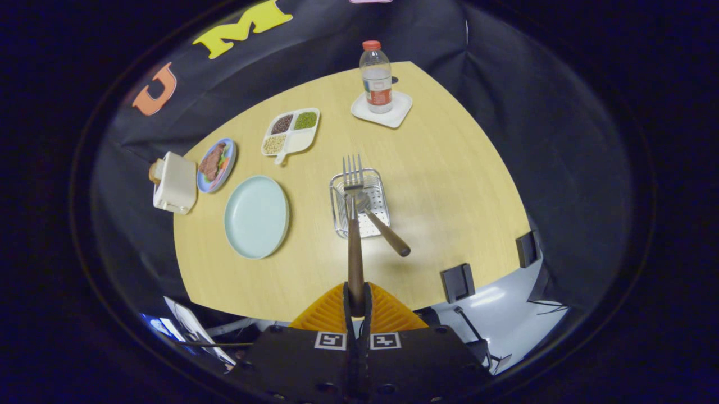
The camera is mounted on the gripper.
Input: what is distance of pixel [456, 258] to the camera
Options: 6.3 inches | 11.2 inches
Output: 11.2 inches
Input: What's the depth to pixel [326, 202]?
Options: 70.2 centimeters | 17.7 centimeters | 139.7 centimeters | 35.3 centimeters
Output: 35.3 centimeters
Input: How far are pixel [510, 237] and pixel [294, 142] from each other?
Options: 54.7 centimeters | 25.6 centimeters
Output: 54.7 centimeters
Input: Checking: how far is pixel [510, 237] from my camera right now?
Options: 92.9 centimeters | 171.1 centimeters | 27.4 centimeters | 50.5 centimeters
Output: 27.4 centimeters
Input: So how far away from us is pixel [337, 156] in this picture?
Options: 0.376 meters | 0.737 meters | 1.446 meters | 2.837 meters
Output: 0.376 meters
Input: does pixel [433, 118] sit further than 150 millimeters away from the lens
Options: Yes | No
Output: Yes
